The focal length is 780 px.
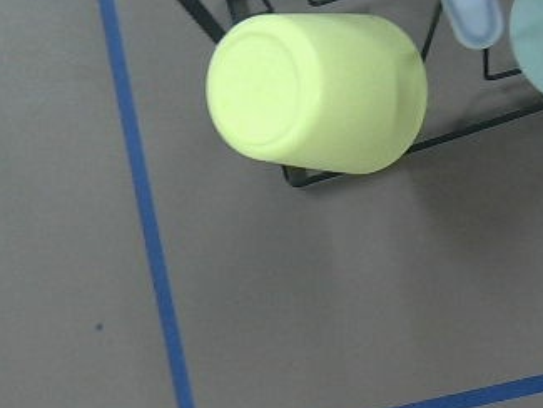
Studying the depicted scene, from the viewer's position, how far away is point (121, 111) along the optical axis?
0.507 m

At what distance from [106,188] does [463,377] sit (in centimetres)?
24.9

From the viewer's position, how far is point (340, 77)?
0.316 meters

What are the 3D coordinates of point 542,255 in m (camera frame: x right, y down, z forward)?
(0.158, 0.029, 0.438)

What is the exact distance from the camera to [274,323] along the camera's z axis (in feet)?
1.538

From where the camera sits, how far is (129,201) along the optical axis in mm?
499

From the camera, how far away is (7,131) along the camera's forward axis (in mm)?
522

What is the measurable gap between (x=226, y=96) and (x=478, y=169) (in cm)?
19.0

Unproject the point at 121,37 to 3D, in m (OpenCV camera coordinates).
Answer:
(-0.093, -0.103, 0.513)

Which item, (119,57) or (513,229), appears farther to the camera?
(119,57)

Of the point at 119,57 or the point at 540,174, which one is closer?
the point at 540,174

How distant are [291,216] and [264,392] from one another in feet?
0.352

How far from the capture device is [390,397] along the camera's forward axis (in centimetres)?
44.8

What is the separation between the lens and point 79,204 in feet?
1.660

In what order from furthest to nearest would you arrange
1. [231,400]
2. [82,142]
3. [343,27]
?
[82,142]
[231,400]
[343,27]

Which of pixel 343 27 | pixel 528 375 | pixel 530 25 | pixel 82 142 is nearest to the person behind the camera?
pixel 343 27

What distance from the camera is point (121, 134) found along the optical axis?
0.505 meters

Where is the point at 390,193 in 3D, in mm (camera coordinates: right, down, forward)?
(71, -7, 463)

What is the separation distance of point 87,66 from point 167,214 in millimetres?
108

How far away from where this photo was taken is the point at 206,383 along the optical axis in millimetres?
474

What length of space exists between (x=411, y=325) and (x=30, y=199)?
0.826 feet

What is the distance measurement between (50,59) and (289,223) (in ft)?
0.613

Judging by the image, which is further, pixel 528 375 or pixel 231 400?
pixel 231 400
